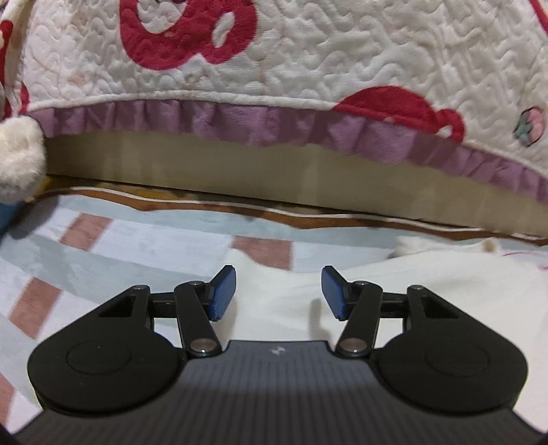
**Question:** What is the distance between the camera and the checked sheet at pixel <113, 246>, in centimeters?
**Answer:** 26 centimeters

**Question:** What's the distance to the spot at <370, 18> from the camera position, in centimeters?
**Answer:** 20 centimeters

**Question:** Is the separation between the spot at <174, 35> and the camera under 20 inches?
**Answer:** yes

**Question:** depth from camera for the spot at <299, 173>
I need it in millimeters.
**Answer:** 323 millimeters

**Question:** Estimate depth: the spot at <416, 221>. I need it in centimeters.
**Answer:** 34 centimeters

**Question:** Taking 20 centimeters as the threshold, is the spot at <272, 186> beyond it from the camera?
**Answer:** yes

